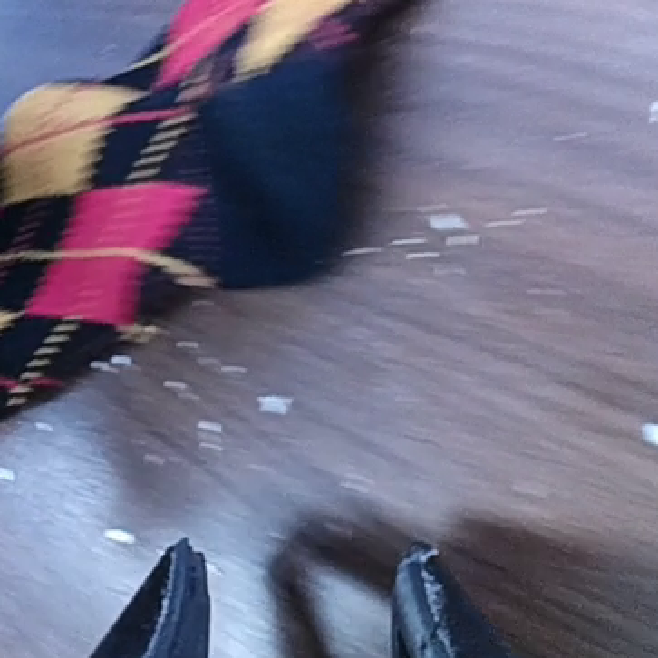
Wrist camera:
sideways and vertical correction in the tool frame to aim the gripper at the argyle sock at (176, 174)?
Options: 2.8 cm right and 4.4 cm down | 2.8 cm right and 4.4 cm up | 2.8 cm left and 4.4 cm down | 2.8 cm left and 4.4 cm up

2.8 cm left and 4.4 cm up

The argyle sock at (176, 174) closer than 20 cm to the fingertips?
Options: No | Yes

Yes

